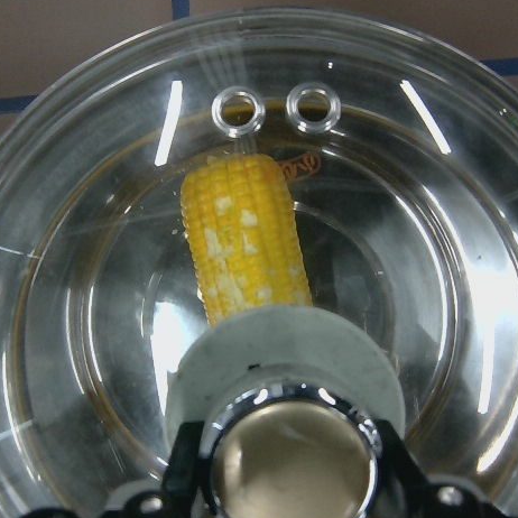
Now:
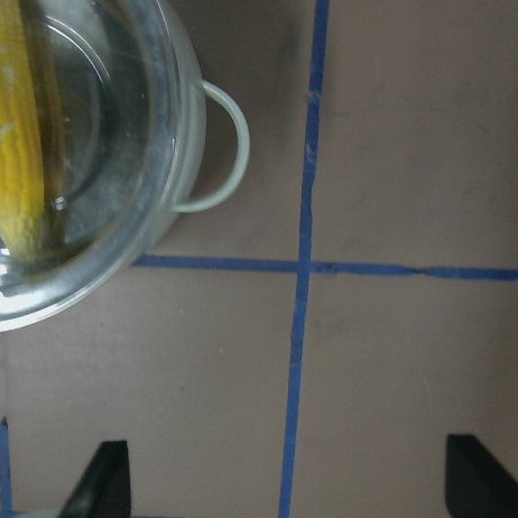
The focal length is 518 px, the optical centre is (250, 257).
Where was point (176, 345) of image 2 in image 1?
out of view
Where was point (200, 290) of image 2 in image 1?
hidden
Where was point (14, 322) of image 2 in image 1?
out of view
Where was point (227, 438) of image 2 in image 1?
out of view
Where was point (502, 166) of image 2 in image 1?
out of view
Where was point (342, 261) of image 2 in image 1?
out of view
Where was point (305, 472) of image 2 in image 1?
out of view
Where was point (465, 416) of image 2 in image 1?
out of view
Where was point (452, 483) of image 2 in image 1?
on the gripper
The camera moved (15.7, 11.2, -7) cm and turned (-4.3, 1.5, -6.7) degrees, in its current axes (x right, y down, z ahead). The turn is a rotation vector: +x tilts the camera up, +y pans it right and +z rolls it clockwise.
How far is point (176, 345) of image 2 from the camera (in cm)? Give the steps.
In image 1: out of view, so can't triangulate
Depth by eye ≈ 42.9 cm
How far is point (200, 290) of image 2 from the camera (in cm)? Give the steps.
In image 1: hidden, so can't triangulate
Depth by eye ≈ 42.0 cm
